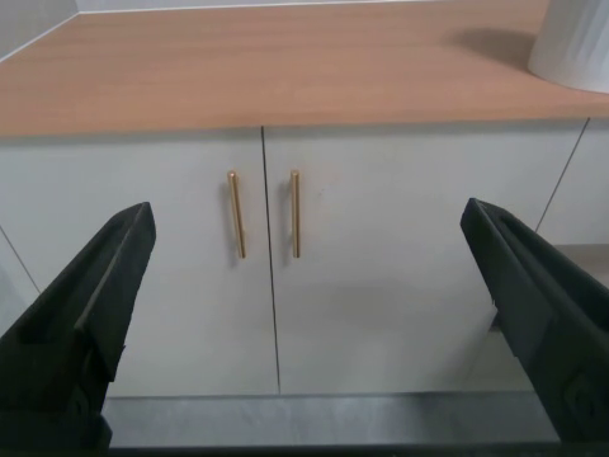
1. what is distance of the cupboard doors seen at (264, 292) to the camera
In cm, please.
Approximately 72cm.
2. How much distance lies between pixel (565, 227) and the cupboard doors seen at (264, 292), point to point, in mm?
That's roughly 490mm.
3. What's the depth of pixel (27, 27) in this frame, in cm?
It's roughly 72cm from the lens.
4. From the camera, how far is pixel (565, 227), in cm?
Approximately 66cm.
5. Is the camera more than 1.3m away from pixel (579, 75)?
No.
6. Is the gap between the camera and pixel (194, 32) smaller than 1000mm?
Yes.
